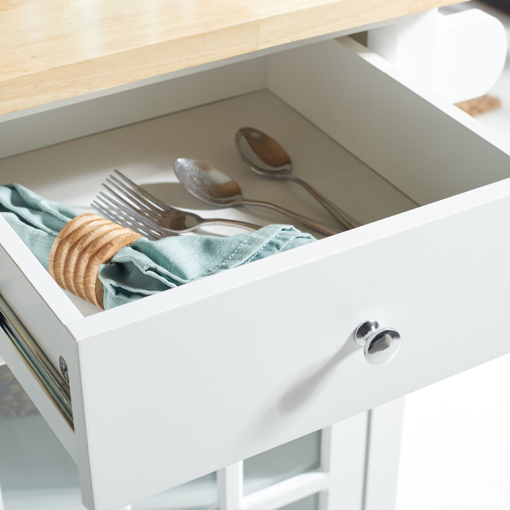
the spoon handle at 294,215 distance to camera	81 centimeters
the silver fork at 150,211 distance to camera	81 centimeters
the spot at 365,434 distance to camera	91 centimeters
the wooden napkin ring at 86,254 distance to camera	70 centimeters
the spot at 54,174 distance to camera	87 centimeters
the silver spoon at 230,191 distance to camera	84 centimeters
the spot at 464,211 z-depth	63 centimeters
